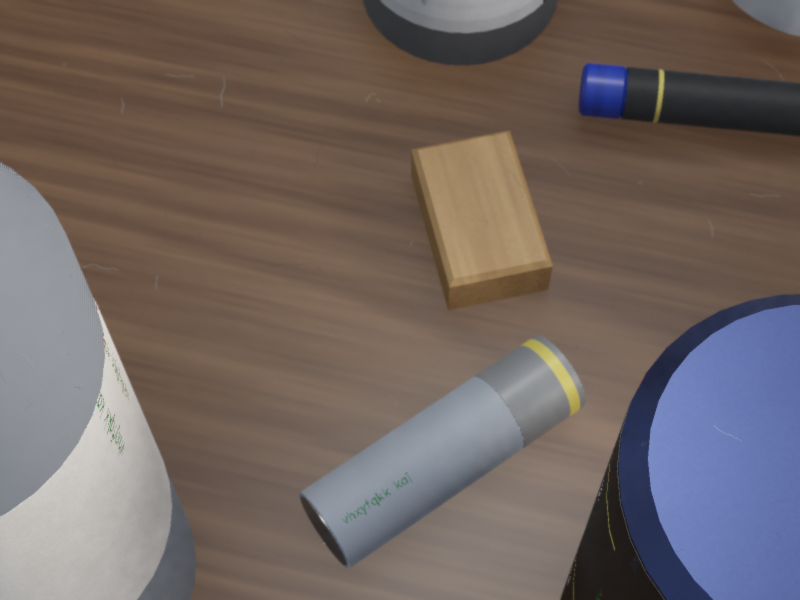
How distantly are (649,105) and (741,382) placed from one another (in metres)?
0.172

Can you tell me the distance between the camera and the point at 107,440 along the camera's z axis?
0.241 m

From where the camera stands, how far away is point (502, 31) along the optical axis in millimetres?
393

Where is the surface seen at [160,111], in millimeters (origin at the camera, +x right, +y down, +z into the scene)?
(-67, -53, 396)

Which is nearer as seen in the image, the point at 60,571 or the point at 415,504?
the point at 60,571

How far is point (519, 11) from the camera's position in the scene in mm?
388

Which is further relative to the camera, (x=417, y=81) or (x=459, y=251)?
(x=417, y=81)

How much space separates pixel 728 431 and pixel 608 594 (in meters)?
0.040

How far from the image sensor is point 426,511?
0.330 meters

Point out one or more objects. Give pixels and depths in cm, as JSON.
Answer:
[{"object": "battery", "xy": [442, 450], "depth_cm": 32.8}]

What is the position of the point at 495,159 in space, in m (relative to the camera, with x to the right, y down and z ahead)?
(0.025, -0.037, 0.370)

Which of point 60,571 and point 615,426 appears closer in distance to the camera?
point 60,571

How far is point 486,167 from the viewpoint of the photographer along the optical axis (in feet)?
1.210

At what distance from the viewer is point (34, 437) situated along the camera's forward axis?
212 mm

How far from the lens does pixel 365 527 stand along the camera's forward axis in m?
0.322

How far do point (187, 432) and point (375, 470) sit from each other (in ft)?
0.179

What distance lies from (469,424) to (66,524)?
11.6cm

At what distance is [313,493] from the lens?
32.5cm
